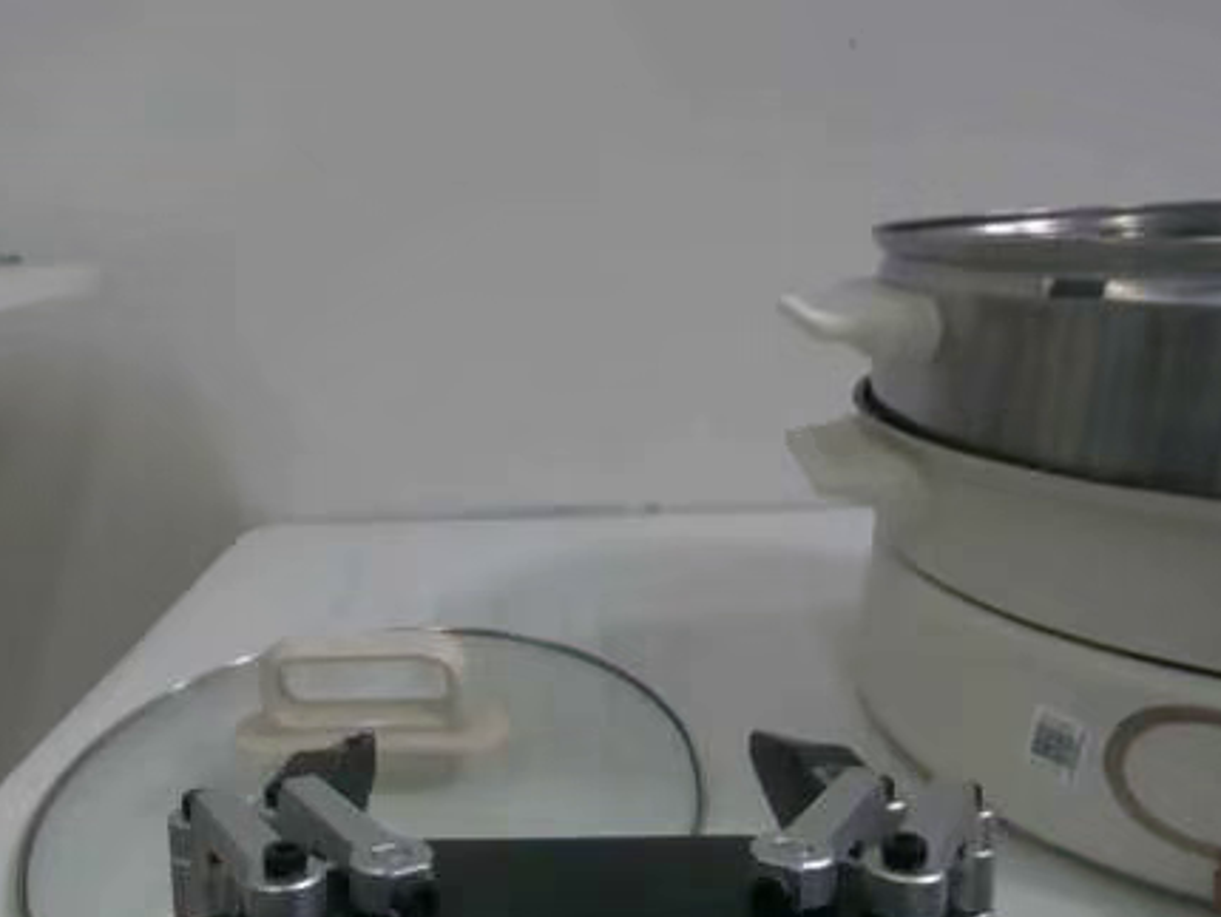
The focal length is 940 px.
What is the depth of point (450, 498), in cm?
73.7
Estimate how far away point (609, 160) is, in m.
0.65
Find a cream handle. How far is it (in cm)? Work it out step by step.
Location: (864, 313)
Edges: (812, 298), (938, 342)
Apparent span = √((938 − 812)² + (342 − 298)²) = 133 px
True span ≈ 5.1 cm
Depth = focal length × true span ÷ apparent span = 940 × 5.1 ÷ 133 = 36.0 cm
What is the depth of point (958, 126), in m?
0.63
